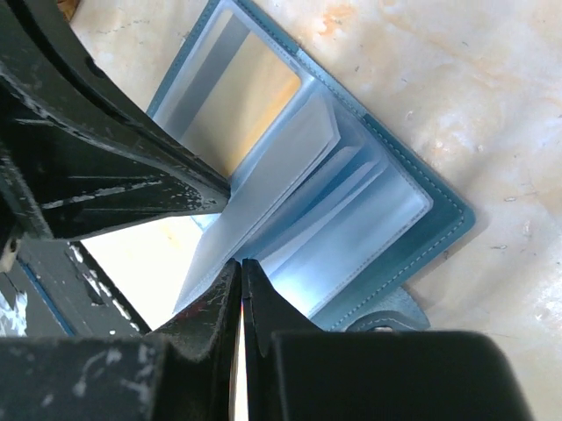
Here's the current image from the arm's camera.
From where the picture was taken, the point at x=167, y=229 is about 22.4 centimetres away.
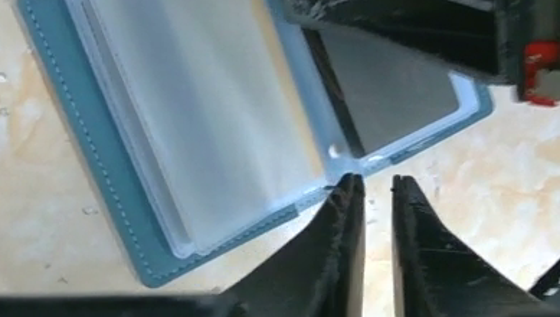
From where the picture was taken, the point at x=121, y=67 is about 20.7 centimetres away.
